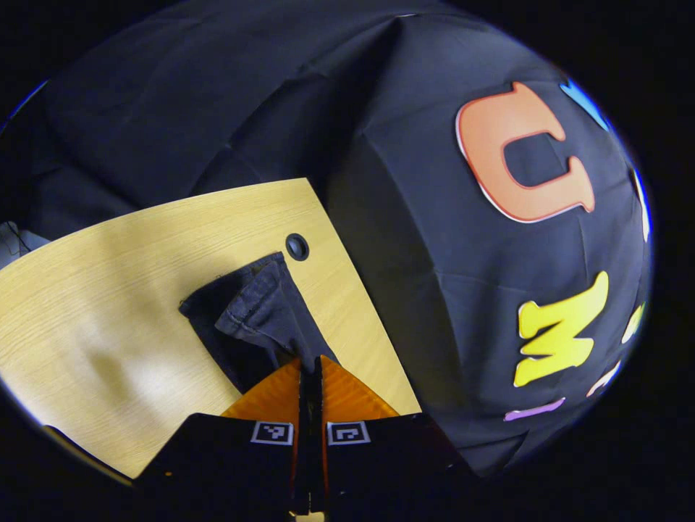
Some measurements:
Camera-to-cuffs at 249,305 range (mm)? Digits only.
153
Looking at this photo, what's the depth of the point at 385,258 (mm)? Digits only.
512
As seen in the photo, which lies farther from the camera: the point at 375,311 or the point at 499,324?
point at 375,311
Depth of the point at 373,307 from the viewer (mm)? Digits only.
582
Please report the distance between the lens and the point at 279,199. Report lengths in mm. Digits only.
427
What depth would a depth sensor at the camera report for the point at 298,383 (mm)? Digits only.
102
